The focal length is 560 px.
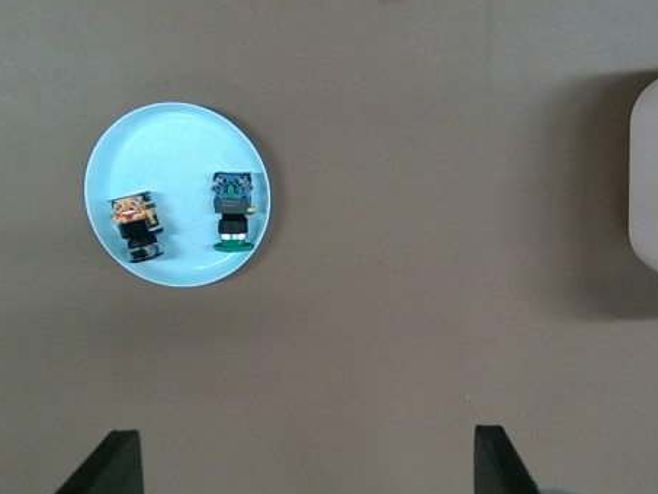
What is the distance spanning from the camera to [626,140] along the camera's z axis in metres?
0.543

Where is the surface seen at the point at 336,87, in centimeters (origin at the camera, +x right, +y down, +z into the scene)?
(0.7, -15.6, 54.4)

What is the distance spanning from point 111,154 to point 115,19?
130 mm

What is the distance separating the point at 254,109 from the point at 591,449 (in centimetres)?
52.0

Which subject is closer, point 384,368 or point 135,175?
point 135,175

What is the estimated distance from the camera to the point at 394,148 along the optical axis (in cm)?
55.6

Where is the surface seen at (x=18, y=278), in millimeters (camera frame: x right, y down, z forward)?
(-329, 33, 604)

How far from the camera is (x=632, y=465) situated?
2.058 ft

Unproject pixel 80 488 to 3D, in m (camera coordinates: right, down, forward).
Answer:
(-0.053, 0.051, 0.123)

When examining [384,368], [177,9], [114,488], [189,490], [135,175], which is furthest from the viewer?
[189,490]

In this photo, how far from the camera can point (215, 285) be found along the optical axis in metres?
0.598

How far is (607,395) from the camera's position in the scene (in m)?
0.609

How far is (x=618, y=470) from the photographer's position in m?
0.629

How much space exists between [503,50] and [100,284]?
0.474 metres

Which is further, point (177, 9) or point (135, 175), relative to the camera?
point (135, 175)

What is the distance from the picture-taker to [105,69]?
0.549 meters

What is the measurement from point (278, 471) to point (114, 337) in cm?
23.6

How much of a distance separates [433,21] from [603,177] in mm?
231

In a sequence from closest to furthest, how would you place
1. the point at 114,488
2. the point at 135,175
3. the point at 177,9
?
the point at 114,488 → the point at 177,9 → the point at 135,175

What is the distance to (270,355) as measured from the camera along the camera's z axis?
2.012 feet

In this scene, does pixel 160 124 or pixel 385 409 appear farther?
pixel 385 409

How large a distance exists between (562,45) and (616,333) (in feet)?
0.999

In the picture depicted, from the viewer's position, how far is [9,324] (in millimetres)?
617
